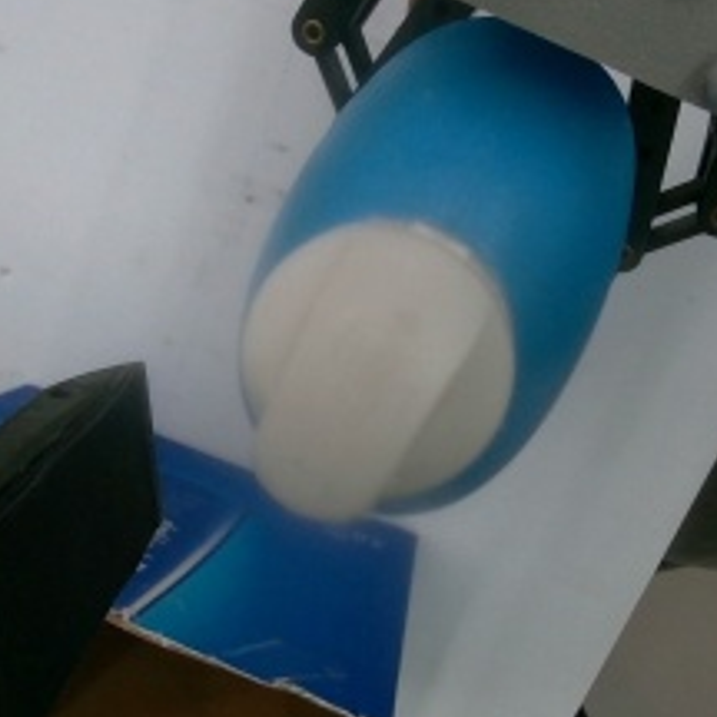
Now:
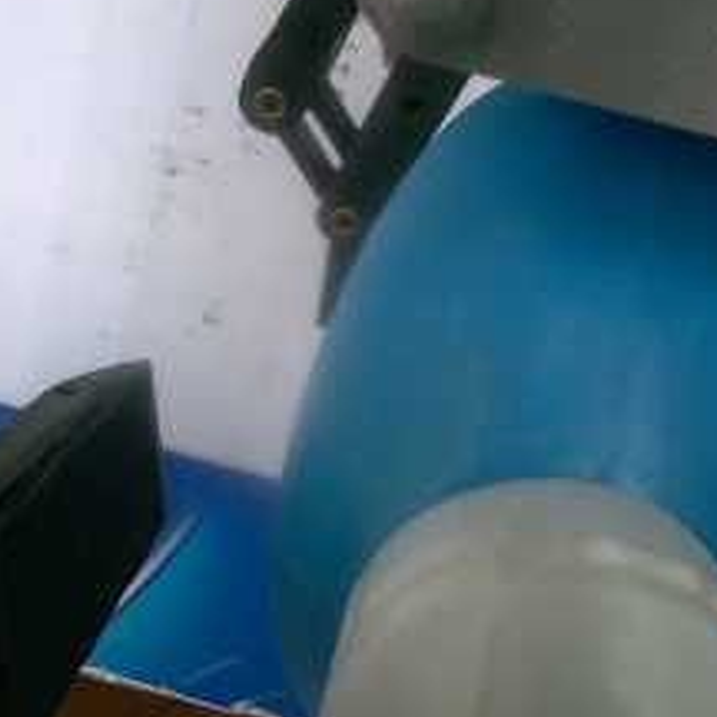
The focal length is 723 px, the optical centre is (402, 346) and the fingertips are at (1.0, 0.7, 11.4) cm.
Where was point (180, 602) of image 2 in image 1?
[228, 585]
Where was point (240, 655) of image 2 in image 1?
[279, 639]
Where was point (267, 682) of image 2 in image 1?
[304, 665]
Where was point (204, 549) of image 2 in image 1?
[247, 544]
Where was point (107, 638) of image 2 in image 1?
[160, 610]
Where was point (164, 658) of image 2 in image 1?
[214, 631]
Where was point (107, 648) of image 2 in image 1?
[162, 617]
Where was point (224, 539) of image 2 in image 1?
[264, 537]
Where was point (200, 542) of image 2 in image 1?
[244, 538]
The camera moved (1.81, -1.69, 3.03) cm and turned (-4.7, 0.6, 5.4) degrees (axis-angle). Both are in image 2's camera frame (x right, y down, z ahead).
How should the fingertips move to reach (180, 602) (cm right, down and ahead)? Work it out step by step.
Same point in image 1: (228, 585)
Lens distortion: small
With the camera's turn undone = (228, 585) rotated by (4.7, -0.6, -5.4) degrees = (244, 537)
Shift in y = 537 - 602 = -65 px
Pixels from centre = 537 - 346 = 191 px
Depth = (focal length · move down - pixels from centre · move ahead) / shift = (723 · (-1.69) - 191 · 3.03) / (-65) = (-1221.87 - 578.73) / (-65) = -1800.6 / (-65) = 27.7 cm
Right of the camera = (x - centre x) · depth / focal length = (180 - 402) · 27.7 / 723 = -8.5 cm
Down from the camera = (y - centre y) · depth / focal length = (602 - 346) · 27.7 / 723 = 9.8 cm
From the fingertips = (right, down, depth) - fingertips = (-8.5, 9.8, 27.7) - (1.0, 0.7, 11.4) = (-9.5, 9.1, 16.3) cm
Between the fingers? no
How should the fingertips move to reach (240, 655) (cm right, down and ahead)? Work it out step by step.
Same point in image 1: (279, 639)
Lens distortion: small
With the camera's turn undone = (279, 639) rotated by (4.7, -0.6, -5.4) degrees = (300, 583)
Shift in y = 583 - 655 = -72 px
Pixels from centre = 583 - 346 = 237 px
Depth = (focal length · move down - pixels from centre · move ahead) / shift = (723 · (-1.69) - 237 · 3.03) / (-72) = (-1221.87 - 718.11) / (-72) = -1939.98 / (-72) = 26.9 cm
Right of the camera = (x - centre x) · depth / focal length = (240 - 402) · 26.9 / 723 = -6.0 cm
Down from the camera = (y - centre y) · depth / focal length = (655 - 346) · 26.9 / 723 = 11.5 cm
From the fingertips = (right, down, depth) - fingertips = (-6.0, 11.5, 26.9) - (1.0, 0.7, 11.4) = (-7.0, 10.8, 15.5) cm
Between the fingers? no
